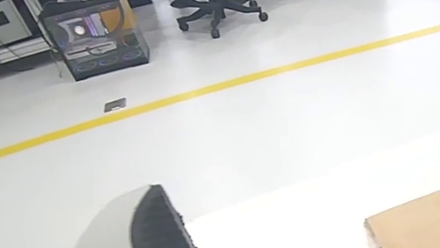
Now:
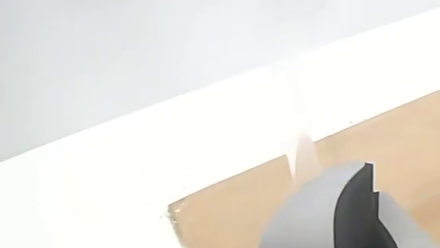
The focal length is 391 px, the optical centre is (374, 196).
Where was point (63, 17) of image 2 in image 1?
[225, 122]
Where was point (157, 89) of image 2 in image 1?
[293, 176]
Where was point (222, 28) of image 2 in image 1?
[346, 127]
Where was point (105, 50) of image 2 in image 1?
[255, 147]
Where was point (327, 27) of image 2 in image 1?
[435, 122]
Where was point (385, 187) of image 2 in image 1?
out of view
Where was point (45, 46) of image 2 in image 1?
[210, 144]
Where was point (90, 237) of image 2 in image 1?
out of view
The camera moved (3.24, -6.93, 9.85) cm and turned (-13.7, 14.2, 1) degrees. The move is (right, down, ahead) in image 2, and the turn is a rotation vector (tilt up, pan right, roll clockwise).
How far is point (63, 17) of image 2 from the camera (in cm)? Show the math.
Match in image 1: (225, 122)
Lens distortion: too large to triangulate
Depth by eye ≈ 147.5 cm
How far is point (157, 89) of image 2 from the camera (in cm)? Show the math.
Match in image 1: (293, 176)
Lens distortion: too large to triangulate
Depth by eye ≈ 132.0 cm
